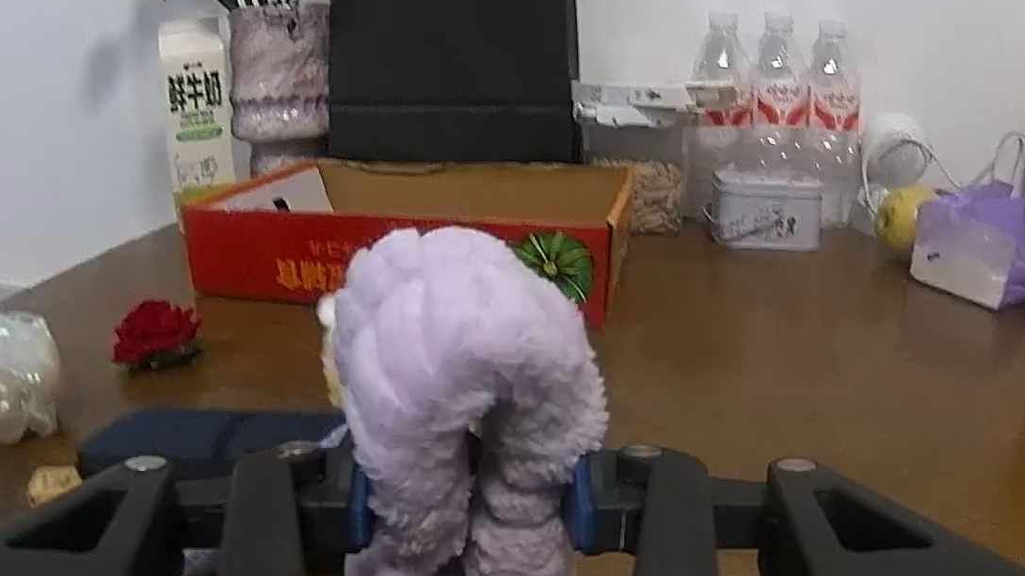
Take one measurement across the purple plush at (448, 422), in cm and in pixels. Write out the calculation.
Real size ~ 4.1 cm
Edge pixels: (347, 430), (607, 410)
Size in the image = sqrt((607 - 347)**2 + (430 - 410)**2) = 261 px
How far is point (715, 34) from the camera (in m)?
0.69
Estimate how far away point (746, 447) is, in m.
0.31
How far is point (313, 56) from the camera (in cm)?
71.7
